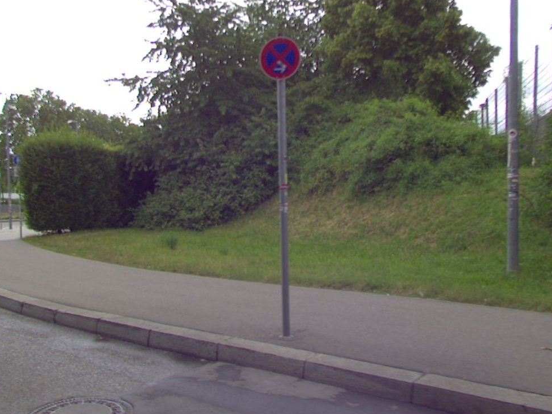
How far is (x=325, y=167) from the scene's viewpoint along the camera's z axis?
20050 mm

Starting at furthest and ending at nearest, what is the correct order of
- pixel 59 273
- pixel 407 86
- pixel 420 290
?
1. pixel 407 86
2. pixel 59 273
3. pixel 420 290

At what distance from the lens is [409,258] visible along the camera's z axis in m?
11.6

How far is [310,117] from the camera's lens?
83.1 ft

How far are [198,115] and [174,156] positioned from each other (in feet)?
6.66

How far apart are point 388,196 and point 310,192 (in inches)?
188

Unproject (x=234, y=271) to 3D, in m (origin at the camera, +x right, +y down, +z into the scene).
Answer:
(-0.80, 1.19, 10.60)

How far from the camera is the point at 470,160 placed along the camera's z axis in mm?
15703

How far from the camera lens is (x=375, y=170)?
680 inches

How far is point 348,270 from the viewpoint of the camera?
10.6m

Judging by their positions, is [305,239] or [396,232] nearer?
[396,232]

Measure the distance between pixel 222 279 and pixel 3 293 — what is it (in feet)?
11.8

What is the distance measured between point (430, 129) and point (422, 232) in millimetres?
4717

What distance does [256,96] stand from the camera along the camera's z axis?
2594cm

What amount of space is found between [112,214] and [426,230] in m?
16.5

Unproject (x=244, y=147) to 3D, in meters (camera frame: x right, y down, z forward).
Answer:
(-1.41, -2.50, 24.47)

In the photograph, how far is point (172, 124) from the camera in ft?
84.0

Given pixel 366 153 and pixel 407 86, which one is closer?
pixel 366 153

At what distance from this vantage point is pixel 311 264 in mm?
11137

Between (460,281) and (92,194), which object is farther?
(92,194)

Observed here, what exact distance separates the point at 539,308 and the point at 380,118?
12.8 metres

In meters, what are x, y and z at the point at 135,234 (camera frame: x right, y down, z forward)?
(-5.61, 1.06, 22.10)

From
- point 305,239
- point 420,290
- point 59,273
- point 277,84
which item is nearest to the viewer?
point 277,84
